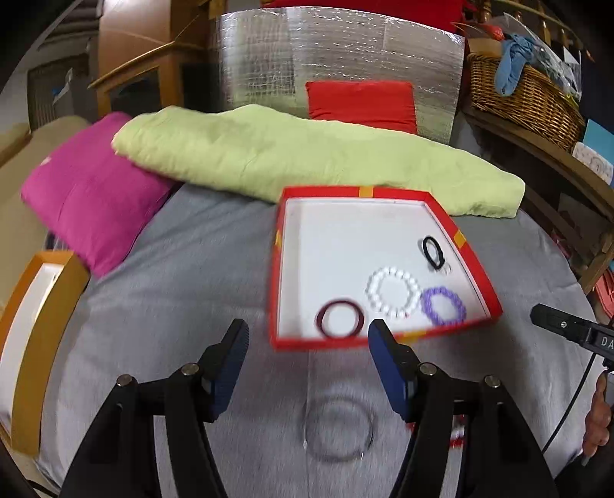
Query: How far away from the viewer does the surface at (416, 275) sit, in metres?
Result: roughly 0.278 m
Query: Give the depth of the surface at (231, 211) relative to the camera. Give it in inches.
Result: roughly 15.1 in
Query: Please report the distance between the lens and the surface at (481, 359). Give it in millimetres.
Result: roughly 194 mm
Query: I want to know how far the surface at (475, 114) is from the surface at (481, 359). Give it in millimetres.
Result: roughly 945 mm
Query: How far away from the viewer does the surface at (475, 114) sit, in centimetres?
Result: roughly 61.3 cm
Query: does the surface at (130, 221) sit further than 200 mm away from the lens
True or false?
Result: true
